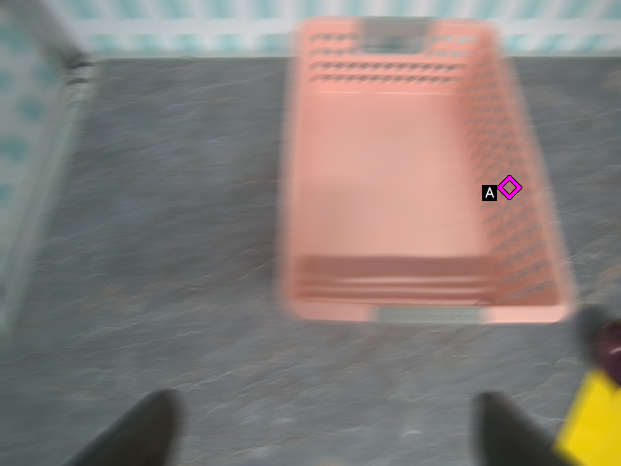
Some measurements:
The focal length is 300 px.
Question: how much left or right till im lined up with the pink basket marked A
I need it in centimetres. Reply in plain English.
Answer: Seen from the wrist camera, the pink basket marked A is offset from the fingertips by 17.8 centimeters to the right.

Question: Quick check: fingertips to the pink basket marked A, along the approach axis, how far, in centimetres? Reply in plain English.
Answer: Ignoring sideways offset, the pink basket marked A is ahead of the fingertips along the gripper's axis by 21.3 centimeters.

